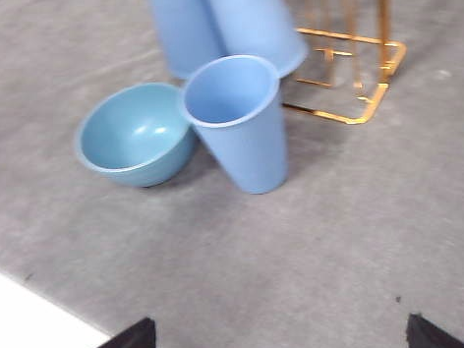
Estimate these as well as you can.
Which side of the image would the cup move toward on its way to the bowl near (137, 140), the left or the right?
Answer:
left
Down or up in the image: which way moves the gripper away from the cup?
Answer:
down
